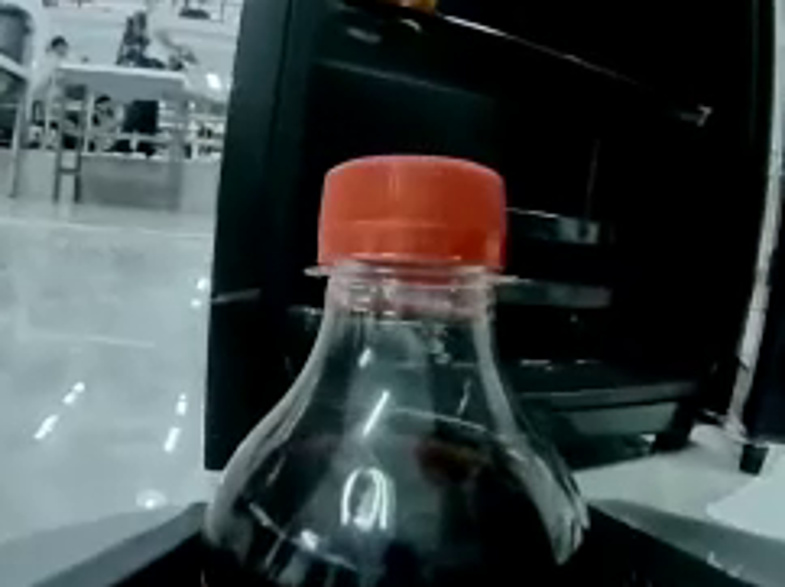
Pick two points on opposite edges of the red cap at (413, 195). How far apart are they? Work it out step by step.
Actual size ≈ 2.1 cm
Edges: (413, 157), (413, 264)
Size in pixels = 264 - 157 = 107 px
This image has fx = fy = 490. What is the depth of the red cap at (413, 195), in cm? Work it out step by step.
Depth = focal length * actual size / size in pixels = 490 * 2.1 / 107 = 9.6 cm
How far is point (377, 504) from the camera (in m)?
0.081
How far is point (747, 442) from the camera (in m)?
0.284
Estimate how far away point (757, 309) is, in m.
0.291
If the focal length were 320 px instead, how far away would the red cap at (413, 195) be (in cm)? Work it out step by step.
Depth = focal length * actual size / size in pixels = 320 * 2.1 / 107 = 6.3 cm
